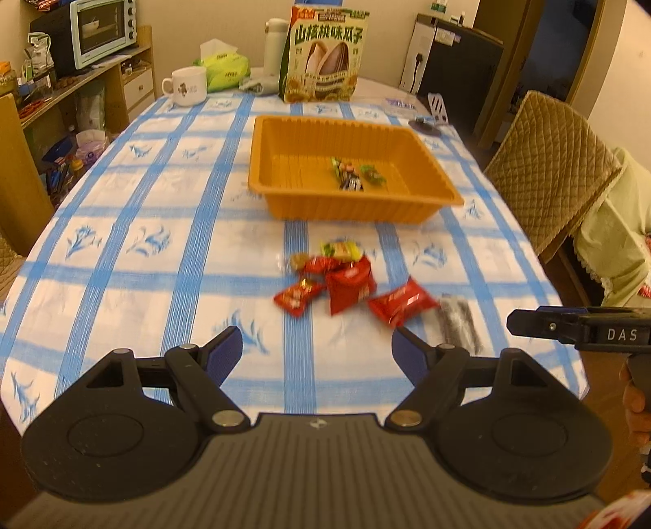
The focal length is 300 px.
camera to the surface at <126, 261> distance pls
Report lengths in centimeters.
Roughly 31.3 cm
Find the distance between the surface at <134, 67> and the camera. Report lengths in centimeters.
Roughly 103.2 cm
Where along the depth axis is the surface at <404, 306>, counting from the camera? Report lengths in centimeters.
Roughly 29.4 cm
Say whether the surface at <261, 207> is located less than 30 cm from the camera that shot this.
No
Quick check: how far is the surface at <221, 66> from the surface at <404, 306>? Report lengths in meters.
Roughly 0.733 m
